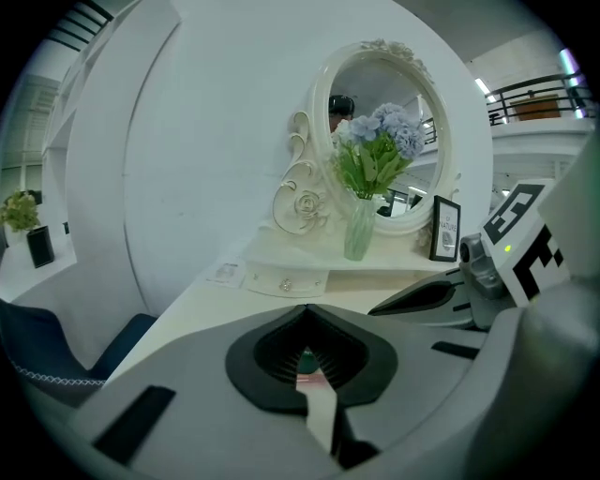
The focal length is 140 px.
How far from the camera would you say the point at (x=189, y=187) is, in cm? Tell me briefly. The point at (x=189, y=187) sits about 35.7 centimeters away.
Estimate the camera's range to the point at (x=242, y=277). In cm, please. Tell me briefly. About 32.3 centimeters from the camera.
Report the point-to-point distance between the point at (x=189, y=187) and the point at (x=250, y=271). In cm, please. Tell me briefly. Somewhere around 33.8 centimeters.
Report the depth value at the point at (x=352, y=338). In cm, please. Tell me briefly. 6.2 centimeters or so.
Need depth of the point at (x=250, y=271) from the camera. In cm, please. Tell me briefly. Close to 27.0 centimeters.
the depth at the point at (x=220, y=162), in cm? Tell me briefly. 34.8 centimeters or so.
farther from camera: the point at (x=231, y=342) or the point at (x=235, y=295)? Tell me briefly. It would be the point at (x=235, y=295).
